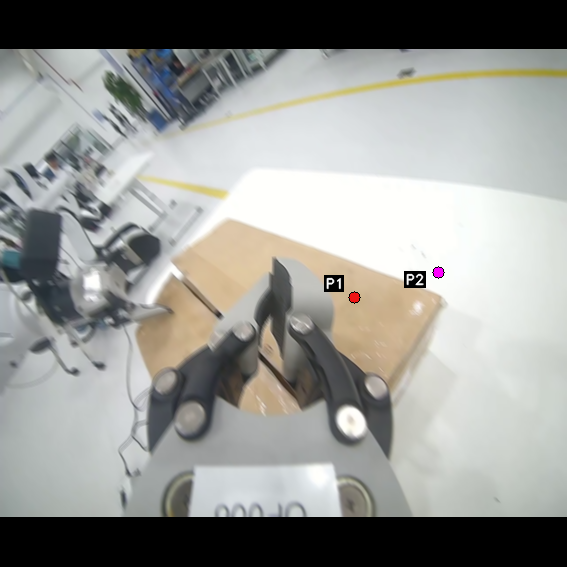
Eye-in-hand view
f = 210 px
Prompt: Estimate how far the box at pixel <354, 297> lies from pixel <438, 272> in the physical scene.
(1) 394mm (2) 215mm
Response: 2

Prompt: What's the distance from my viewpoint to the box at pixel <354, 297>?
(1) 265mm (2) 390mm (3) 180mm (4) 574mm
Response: 3

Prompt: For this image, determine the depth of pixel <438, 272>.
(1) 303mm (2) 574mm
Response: 1

